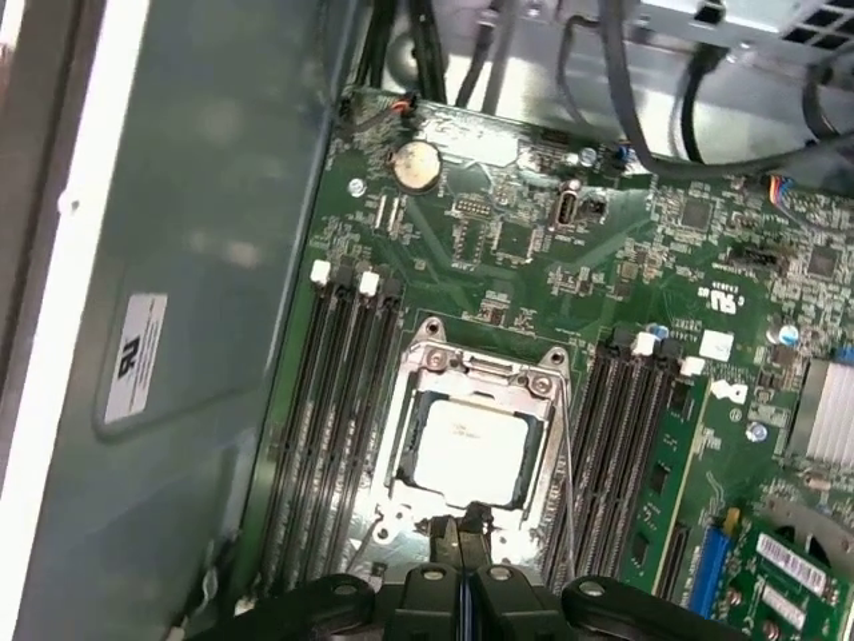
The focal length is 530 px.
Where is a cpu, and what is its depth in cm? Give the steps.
Location: (470, 448)
Edges: (419, 442), (519, 469)
Apparent size = sqrt((519 - 419)^2 + (469 - 442)^2) = 104 px
Actual size: about 4.4 cm
Depth = focal length * actual size / apparent size = 530 * 4.4 / 104 = 22.4 cm
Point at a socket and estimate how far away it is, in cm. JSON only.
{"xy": [473, 361], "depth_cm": 22.7}
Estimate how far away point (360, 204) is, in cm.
23.3
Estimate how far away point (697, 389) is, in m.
0.205
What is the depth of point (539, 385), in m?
0.228
